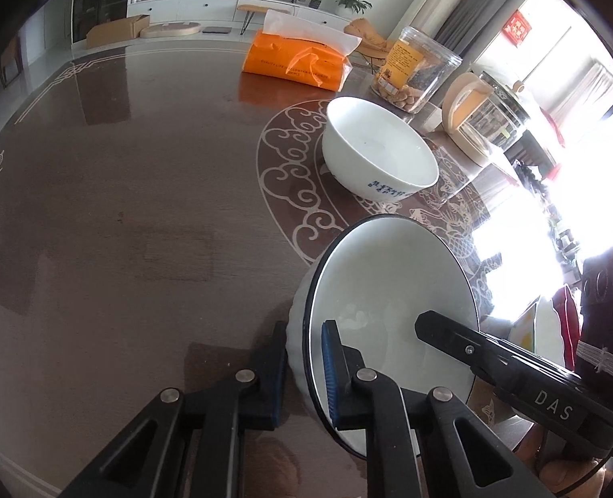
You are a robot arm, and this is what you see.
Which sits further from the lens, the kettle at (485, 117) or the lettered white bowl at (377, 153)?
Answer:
the kettle
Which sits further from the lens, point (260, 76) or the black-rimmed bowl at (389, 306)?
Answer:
point (260, 76)
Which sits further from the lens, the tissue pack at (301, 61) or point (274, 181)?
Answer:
the tissue pack at (301, 61)
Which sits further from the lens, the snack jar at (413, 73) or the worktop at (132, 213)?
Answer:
the snack jar
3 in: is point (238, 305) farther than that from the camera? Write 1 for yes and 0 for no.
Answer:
1
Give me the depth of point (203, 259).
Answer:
15 cm
